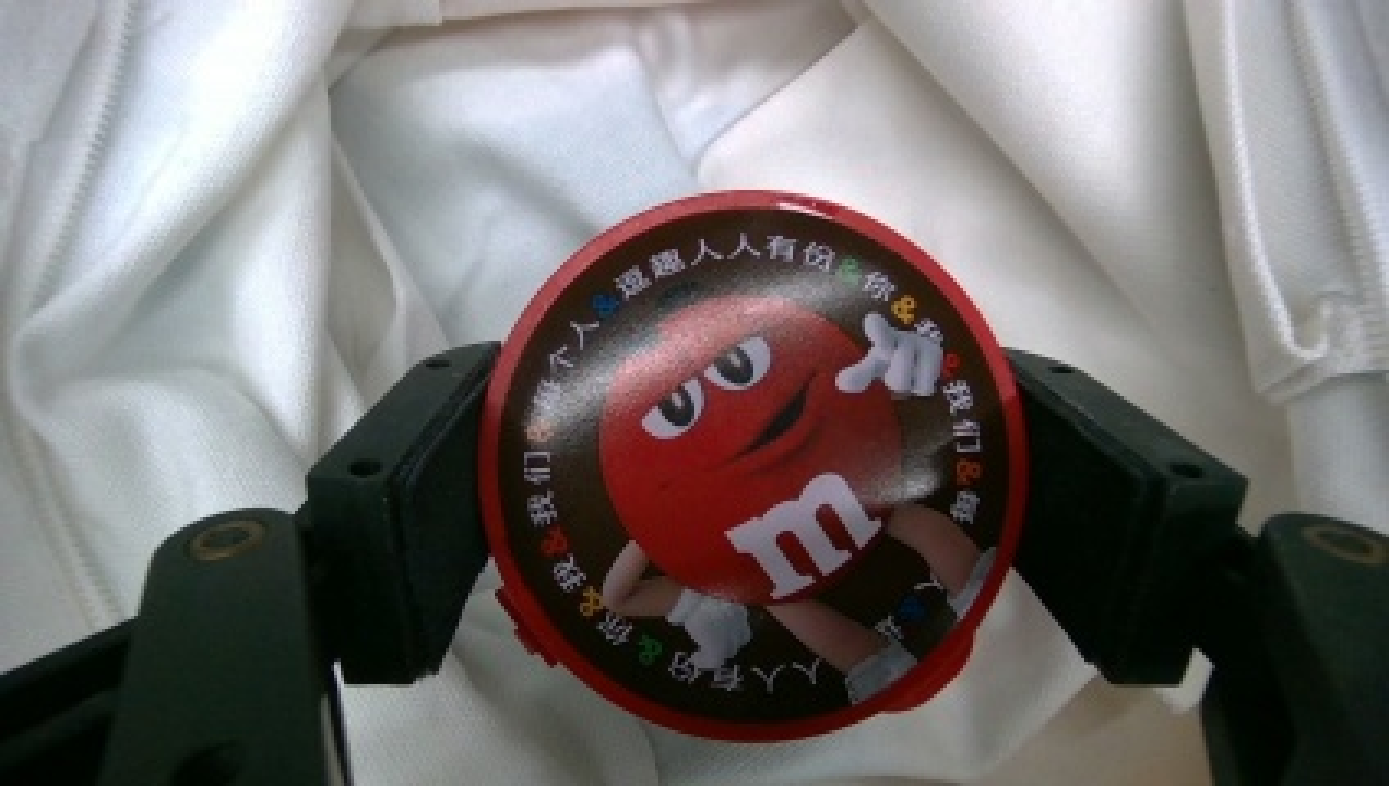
| true width of the round red candy tin | 62 mm |
